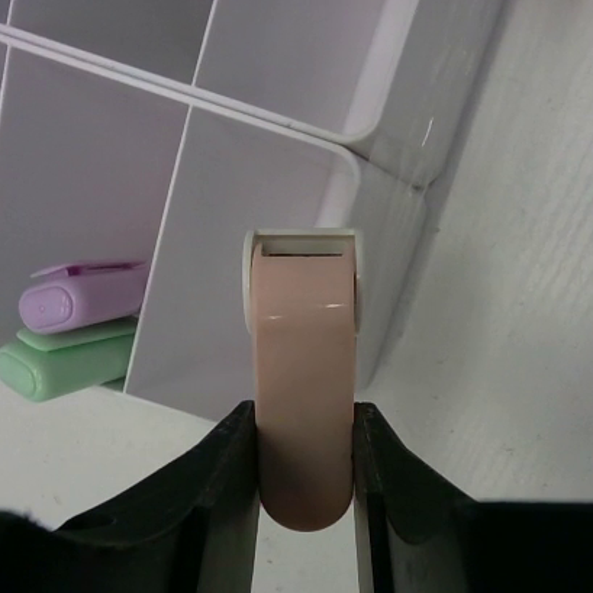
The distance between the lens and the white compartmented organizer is 15.8 centimeters.
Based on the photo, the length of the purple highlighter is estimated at 3.5 centimeters.
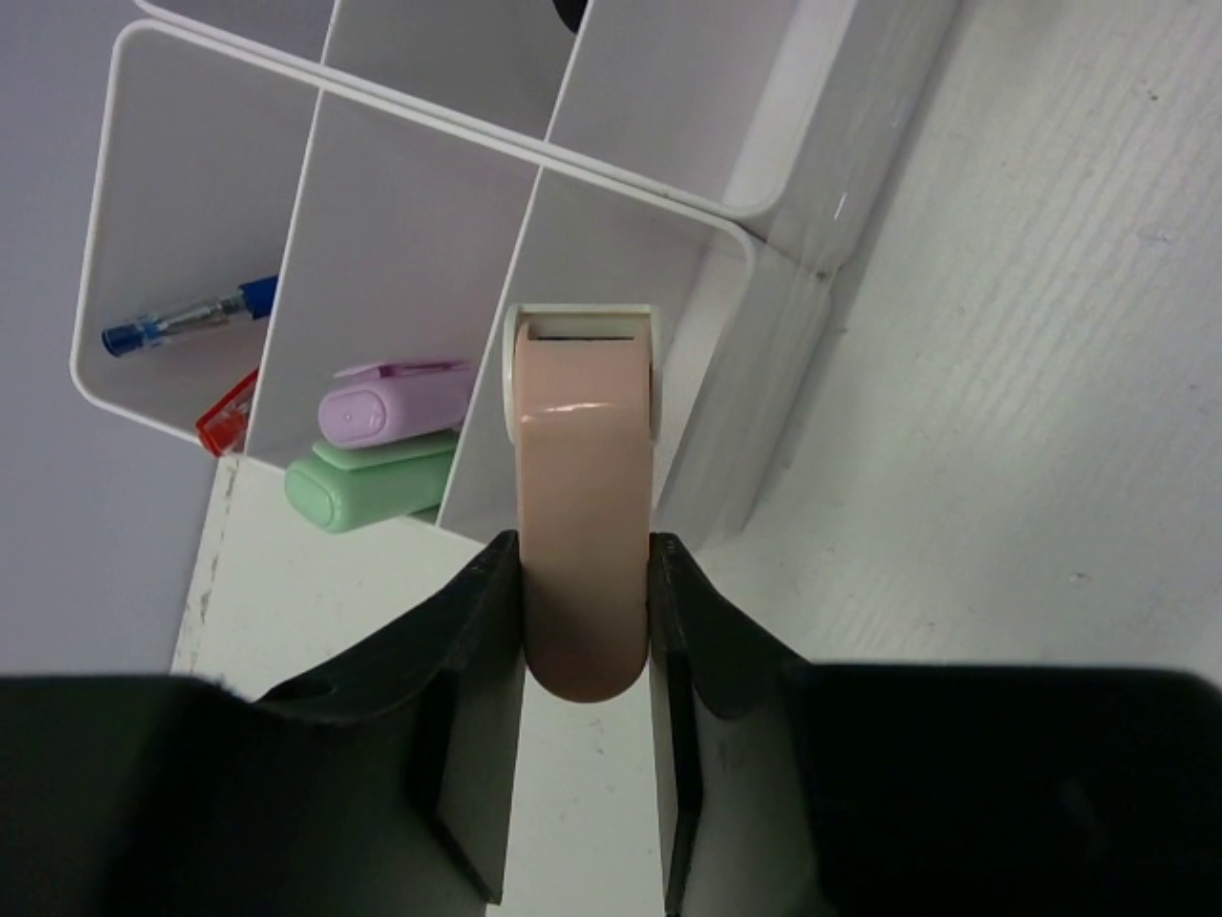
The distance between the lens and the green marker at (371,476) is 17.3 centimeters.
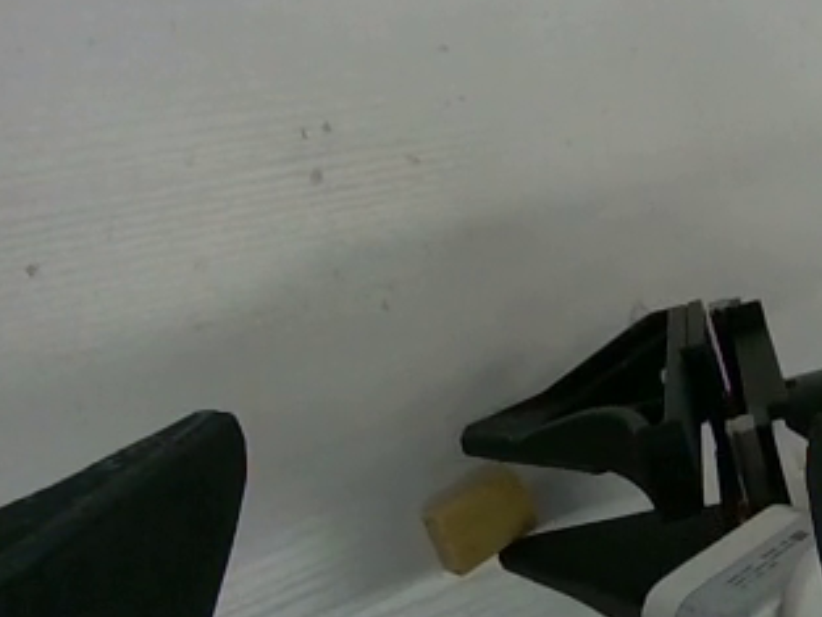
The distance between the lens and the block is 32.7 centimeters.
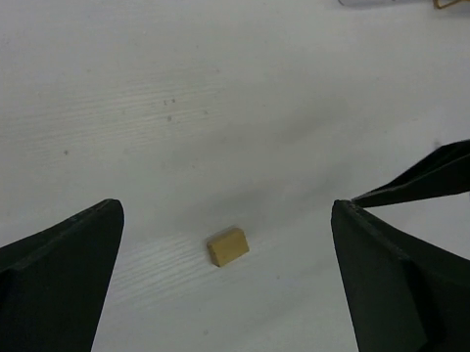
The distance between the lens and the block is 33.1 centimeters.
